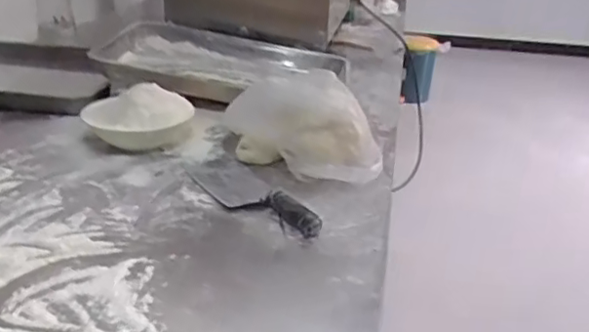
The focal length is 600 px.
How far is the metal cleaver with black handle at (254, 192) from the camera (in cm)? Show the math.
Edge pixels: (199, 163), (312, 237)
Real size ≈ 17.6 cm
Size in the image = √((312 − 199)² + (237 − 163)²) = 135 px
Distance from the camera = focal length × real size / size in the image = 600 × 17.6 / 135 = 78.2 cm
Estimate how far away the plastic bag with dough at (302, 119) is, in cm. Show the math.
Edge pixels: (255, 82), (379, 174)
Real size ≈ 21.6 cm
Size in the image = √((379 − 255)² + (174 − 82)²) = 154 px
Distance from the camera = focal length × real size / size in the image = 600 × 21.6 / 154 = 84.2 cm
